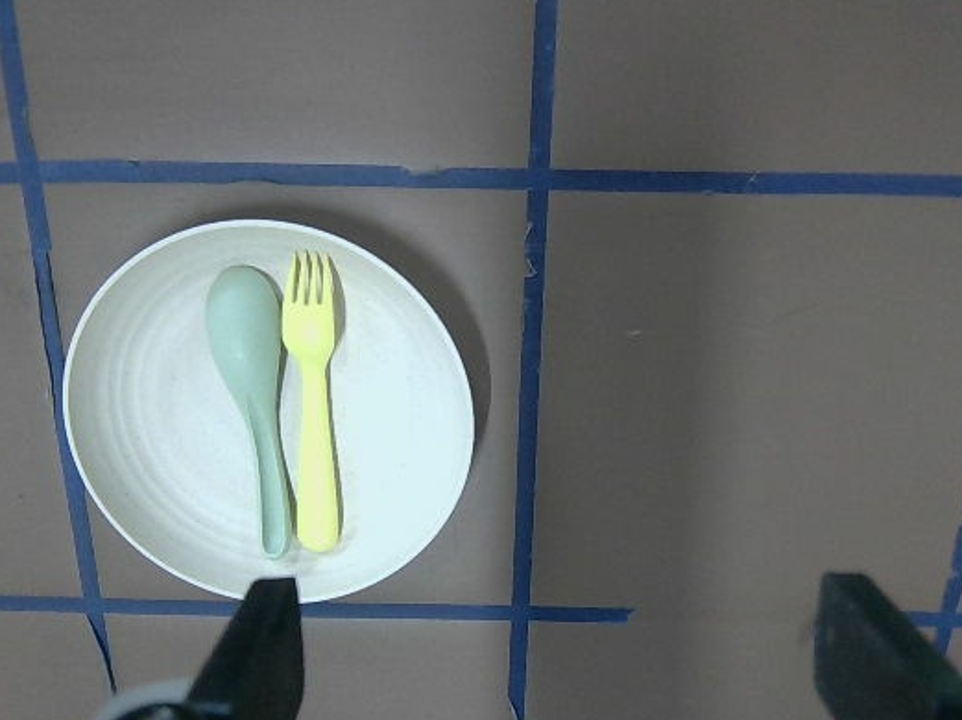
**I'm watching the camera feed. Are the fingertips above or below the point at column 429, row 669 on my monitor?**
Above

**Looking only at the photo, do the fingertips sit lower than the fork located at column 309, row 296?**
Yep

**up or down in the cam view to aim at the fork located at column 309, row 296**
Up

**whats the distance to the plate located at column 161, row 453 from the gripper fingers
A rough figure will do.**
0.35 m

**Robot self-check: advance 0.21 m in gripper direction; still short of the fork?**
Yep

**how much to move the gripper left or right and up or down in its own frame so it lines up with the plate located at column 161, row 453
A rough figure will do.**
0.19 m left, 0.06 m down

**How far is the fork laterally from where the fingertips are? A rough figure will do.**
0.11 m left

